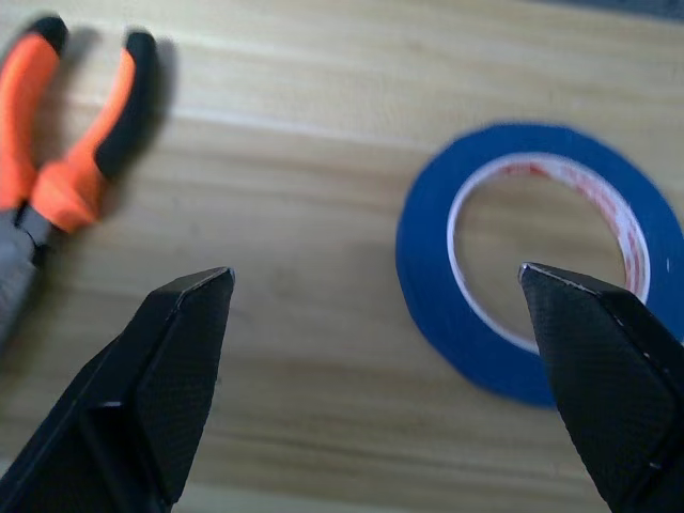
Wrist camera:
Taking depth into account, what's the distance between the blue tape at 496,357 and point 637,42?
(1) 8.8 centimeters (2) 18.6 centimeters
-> (2) 18.6 centimeters
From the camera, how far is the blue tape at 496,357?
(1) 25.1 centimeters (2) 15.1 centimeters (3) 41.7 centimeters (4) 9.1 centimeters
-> (2) 15.1 centimeters
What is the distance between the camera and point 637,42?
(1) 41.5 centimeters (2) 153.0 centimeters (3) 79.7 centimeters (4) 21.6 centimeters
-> (4) 21.6 centimeters
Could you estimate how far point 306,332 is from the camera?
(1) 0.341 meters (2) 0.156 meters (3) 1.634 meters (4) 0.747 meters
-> (2) 0.156 meters
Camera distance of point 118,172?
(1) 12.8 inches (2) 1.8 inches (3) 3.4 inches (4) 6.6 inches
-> (4) 6.6 inches
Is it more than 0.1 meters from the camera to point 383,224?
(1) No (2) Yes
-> (2) Yes
